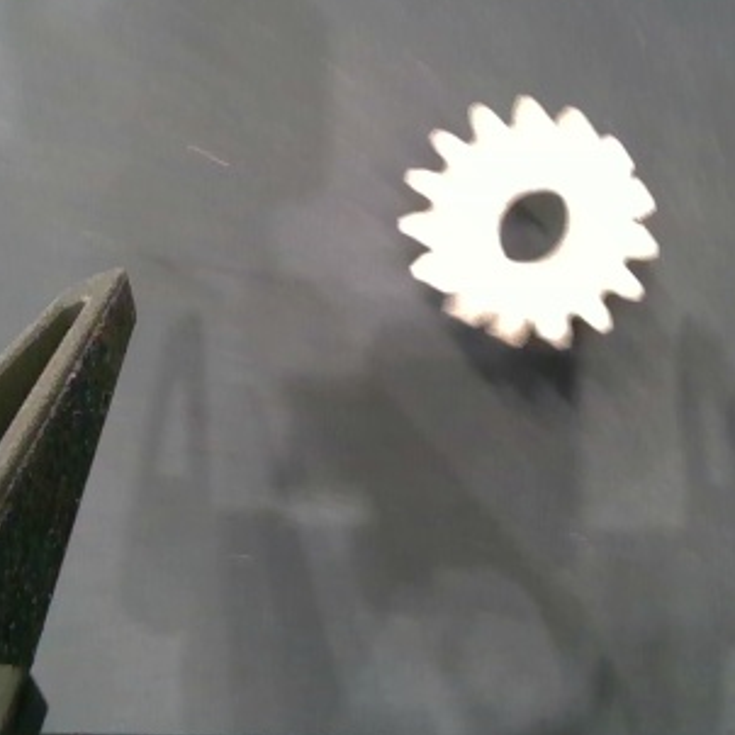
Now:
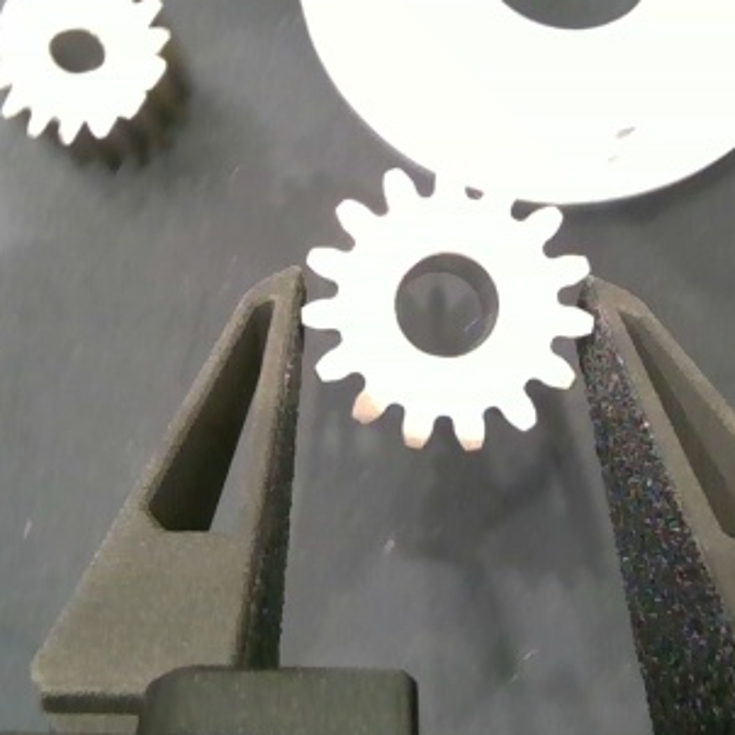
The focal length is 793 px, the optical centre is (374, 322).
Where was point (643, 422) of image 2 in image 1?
on the gripper
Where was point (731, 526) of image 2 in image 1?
on the gripper
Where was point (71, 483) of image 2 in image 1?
[247, 112]
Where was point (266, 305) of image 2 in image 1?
on the gripper
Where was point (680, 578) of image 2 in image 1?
on the gripper
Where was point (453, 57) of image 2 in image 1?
out of view
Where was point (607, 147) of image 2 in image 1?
out of view
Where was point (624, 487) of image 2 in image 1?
on the gripper
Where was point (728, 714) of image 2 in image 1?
on the gripper
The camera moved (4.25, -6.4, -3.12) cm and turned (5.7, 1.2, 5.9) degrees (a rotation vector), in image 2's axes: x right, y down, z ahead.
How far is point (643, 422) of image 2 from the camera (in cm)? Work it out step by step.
Match in image 1: it moves with the camera, so can't triangulate
Depth by eye: about 9.2 cm
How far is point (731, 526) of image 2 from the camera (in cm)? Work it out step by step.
Match in image 1: it moves with the camera, so can't triangulate
Depth by eye: about 8.7 cm
